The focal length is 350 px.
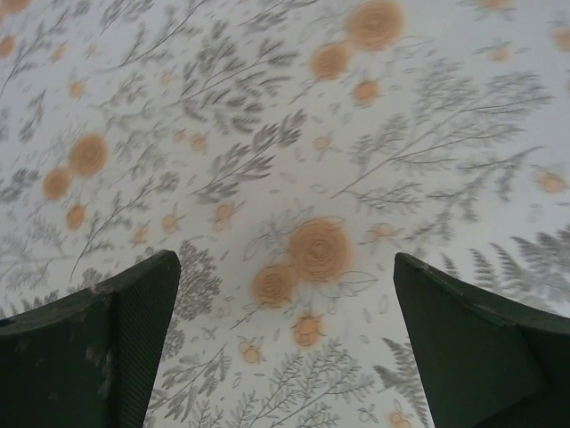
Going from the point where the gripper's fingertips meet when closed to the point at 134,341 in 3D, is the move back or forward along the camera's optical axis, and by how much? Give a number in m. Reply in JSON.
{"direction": "back", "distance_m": 0.040}

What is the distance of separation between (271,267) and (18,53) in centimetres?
33.7

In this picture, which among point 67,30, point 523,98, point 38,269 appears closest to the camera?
point 523,98

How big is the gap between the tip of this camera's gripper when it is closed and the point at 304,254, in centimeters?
10.3

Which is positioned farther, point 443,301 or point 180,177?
point 180,177

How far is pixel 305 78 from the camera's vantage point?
26.7 cm

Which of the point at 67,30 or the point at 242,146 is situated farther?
the point at 67,30

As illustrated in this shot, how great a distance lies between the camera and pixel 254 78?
27.8 centimetres

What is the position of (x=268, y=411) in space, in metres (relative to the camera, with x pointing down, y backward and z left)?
(0.138, -0.243, 0.009)

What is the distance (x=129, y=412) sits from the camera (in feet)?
0.346

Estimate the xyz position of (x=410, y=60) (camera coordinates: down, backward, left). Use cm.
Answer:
(-11.1, -24.9, -9.2)

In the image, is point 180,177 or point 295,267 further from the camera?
point 180,177

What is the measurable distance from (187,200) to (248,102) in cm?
9.2

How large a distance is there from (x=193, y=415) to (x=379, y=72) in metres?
0.287

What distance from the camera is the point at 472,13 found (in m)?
0.242

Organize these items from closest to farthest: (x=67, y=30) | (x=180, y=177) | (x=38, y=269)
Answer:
(x=180, y=177)
(x=38, y=269)
(x=67, y=30)

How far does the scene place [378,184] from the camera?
0.800 feet

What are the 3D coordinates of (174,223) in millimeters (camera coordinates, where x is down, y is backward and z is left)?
(7, -279, 86)

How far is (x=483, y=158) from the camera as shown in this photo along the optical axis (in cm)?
22.9

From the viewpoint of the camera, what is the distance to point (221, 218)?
27.0 centimetres

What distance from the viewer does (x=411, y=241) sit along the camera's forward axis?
234mm

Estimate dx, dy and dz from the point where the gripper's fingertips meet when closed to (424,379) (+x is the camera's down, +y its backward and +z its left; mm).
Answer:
(35, 36, -46)

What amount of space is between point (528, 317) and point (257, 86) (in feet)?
0.809

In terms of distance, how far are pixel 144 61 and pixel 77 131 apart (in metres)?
0.089

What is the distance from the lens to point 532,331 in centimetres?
6.3

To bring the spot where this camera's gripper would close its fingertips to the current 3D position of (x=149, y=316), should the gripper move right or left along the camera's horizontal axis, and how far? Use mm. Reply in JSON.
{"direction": "left", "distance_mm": 47}

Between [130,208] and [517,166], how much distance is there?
0.945 feet
